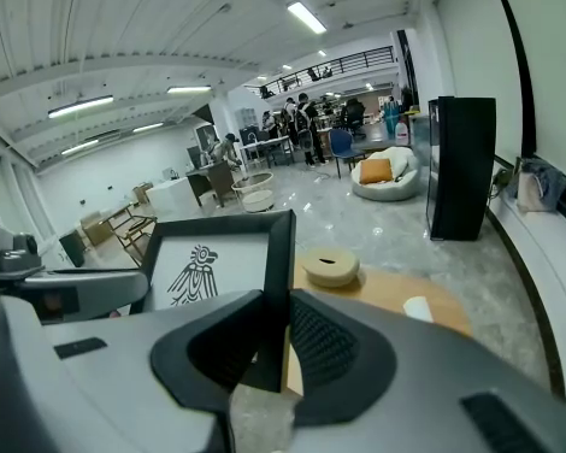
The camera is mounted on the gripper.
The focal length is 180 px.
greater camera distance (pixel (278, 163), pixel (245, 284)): Pixel (278, 163).
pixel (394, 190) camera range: 1.79 m.
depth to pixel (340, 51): 4.25 m.
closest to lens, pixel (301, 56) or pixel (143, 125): Pixel (301, 56).
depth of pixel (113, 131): 4.08 m.
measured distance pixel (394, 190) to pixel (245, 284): 2.12 m.
